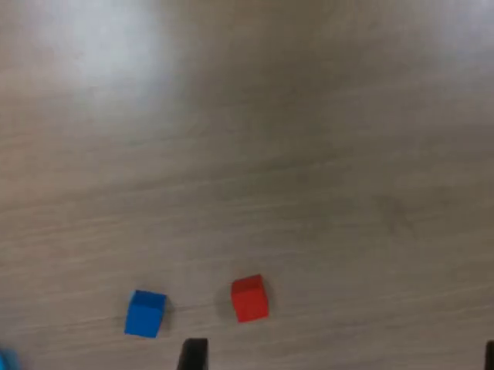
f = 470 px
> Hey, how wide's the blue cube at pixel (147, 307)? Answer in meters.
about 0.026 m
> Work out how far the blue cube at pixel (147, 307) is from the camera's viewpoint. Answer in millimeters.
about 372 mm
